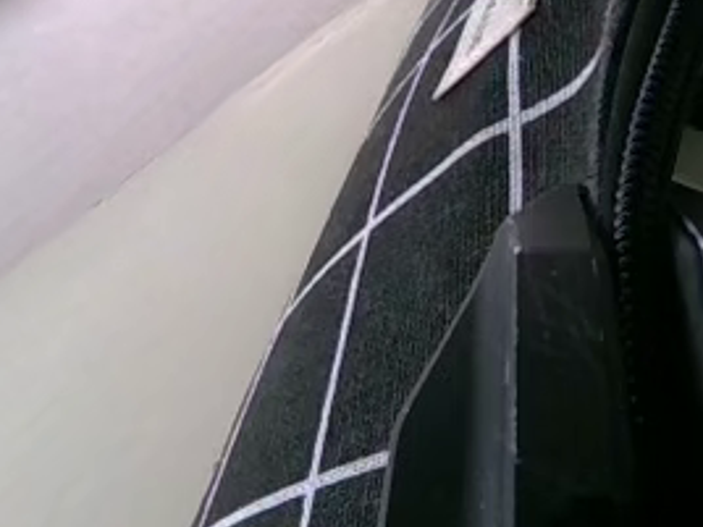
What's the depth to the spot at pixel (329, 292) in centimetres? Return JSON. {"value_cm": 16.3}
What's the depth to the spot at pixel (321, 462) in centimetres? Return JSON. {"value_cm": 13.4}
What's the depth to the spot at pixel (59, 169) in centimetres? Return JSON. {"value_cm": 28.2}
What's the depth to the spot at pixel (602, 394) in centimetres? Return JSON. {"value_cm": 6.5}
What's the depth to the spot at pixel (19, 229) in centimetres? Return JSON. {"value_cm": 26.8}
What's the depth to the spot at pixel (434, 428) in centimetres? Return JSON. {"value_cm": 6.9}
